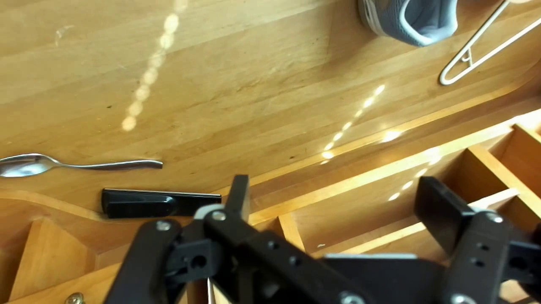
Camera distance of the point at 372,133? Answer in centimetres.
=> approx. 59.3 centimetres
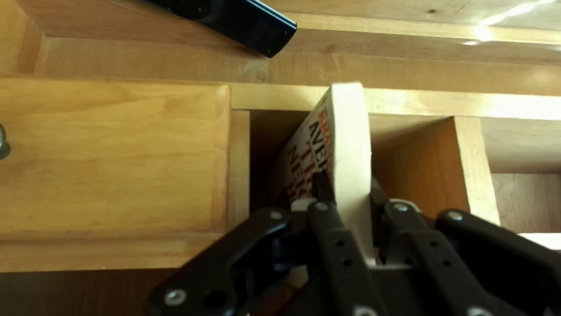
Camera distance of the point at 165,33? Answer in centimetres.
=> approx. 33.6 centimetres
